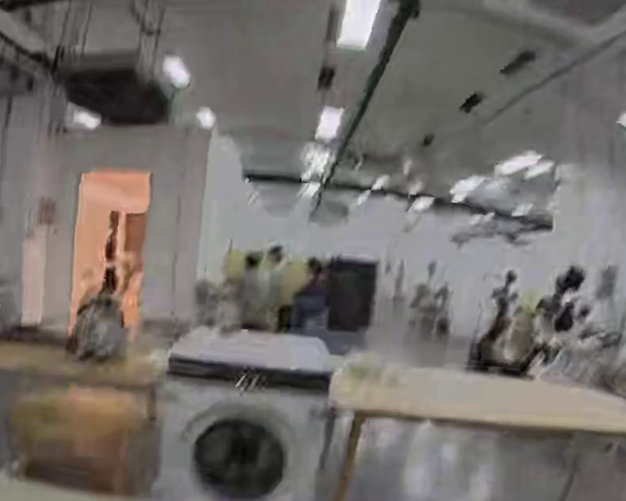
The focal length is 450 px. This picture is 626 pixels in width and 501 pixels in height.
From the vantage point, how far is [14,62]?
16.427ft

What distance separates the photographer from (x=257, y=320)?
624.1 centimetres

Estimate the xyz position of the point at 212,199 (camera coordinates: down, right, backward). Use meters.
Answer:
(-0.847, -1.557, -7.052)

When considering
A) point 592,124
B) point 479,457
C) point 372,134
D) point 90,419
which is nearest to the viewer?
point 90,419

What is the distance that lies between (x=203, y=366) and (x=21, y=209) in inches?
221.65

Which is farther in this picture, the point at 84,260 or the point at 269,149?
the point at 269,149

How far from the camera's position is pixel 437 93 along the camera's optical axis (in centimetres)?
879.3

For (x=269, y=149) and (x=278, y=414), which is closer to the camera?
(x=278, y=414)

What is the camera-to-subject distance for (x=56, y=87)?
6037 millimetres

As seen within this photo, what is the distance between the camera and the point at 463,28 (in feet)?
22.065

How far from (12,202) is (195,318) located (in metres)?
3.269

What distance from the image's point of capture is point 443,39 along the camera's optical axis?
7.174m

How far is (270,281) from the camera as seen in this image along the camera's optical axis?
20.808 feet

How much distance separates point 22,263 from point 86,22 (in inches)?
152.80

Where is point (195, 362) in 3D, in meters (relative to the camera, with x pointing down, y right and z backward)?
(0.387, -0.409, -1.500)

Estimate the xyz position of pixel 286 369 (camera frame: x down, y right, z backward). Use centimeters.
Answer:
(40.8, -8.7, -151.6)

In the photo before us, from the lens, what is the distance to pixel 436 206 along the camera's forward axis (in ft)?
27.985

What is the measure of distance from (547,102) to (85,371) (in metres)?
7.925

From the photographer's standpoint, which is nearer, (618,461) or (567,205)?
(618,461)

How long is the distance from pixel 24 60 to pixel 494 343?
7.926 m

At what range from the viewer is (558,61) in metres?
6.929

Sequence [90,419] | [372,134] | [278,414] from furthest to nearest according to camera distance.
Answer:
[372,134] > [90,419] > [278,414]

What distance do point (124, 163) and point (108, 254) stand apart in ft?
4.759
